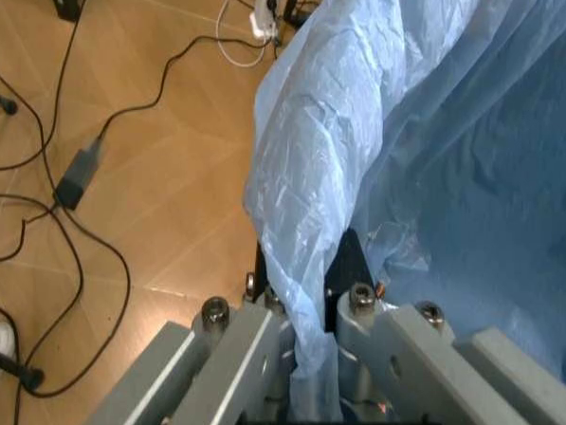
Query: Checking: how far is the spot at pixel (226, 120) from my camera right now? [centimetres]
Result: I'd say 104.3cm.
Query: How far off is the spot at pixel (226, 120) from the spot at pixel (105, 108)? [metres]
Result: roughly 0.371m
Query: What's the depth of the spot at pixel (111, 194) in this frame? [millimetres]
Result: Roughly 865mm.
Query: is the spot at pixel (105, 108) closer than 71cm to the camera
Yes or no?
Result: No.
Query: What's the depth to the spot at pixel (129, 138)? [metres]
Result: Its depth is about 0.937m.
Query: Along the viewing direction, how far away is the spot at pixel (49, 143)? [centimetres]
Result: About 87.0cm from the camera.
